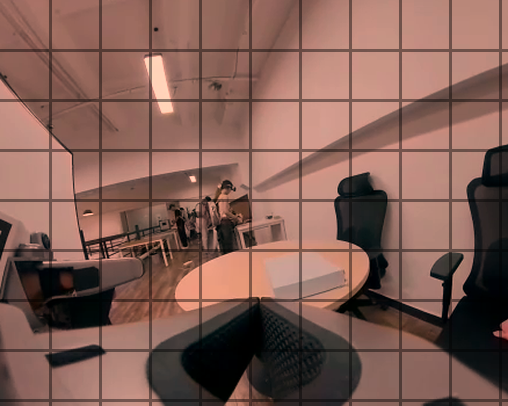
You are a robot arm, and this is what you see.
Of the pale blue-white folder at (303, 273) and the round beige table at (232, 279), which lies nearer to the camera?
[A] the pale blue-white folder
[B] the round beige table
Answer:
A
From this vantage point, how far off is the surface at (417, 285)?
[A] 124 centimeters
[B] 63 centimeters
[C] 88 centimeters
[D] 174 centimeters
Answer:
C
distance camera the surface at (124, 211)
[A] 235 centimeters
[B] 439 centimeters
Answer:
B
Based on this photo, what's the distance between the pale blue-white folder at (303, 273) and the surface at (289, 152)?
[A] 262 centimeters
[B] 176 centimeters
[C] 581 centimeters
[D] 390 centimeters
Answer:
B
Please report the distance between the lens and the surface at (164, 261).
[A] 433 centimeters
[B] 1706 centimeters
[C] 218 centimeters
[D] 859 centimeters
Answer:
A
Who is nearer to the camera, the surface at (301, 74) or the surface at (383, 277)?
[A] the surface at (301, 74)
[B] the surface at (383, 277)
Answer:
B
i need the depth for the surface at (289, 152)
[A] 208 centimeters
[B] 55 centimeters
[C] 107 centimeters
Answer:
A
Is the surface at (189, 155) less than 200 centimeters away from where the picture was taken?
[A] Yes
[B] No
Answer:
B
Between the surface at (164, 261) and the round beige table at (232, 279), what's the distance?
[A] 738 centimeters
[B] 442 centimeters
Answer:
B
